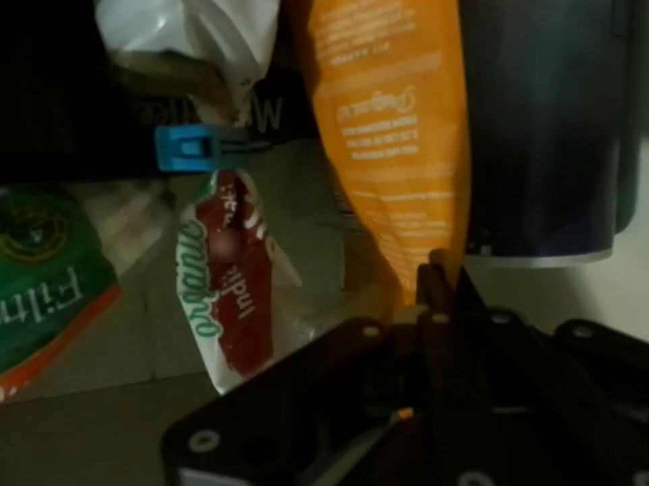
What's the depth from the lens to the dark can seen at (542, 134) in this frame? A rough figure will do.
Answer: About 17cm.
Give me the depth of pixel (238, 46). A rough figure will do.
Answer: About 16cm.
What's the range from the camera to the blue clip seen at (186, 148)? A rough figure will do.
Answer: About 15cm.
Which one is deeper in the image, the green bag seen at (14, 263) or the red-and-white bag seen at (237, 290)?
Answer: The red-and-white bag.
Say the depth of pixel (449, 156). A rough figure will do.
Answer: About 15cm.
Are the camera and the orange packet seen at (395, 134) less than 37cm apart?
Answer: Yes.
